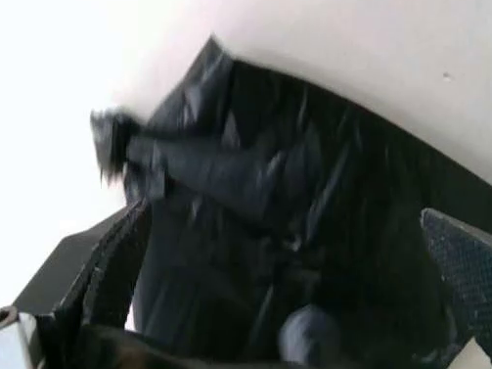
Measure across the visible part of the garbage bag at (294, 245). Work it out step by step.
Physical size ≈ 50.5 cm
Endpoints: (91, 123), (461, 347)
Size in pixels = √((461 - 91)² + (347 - 123)²) = 433 px
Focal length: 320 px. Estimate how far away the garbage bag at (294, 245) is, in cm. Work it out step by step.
Distance = focal length · physical size / size in pixels = 320 · 50.5 / 433 = 37.3 cm
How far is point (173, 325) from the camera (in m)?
0.404
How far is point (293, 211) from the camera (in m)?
0.373
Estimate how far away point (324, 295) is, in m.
0.403
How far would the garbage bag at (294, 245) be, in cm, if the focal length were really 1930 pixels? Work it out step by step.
Distance = focal length · physical size / size in pixels = 1930 · 50.5 / 433 = 225.1 cm
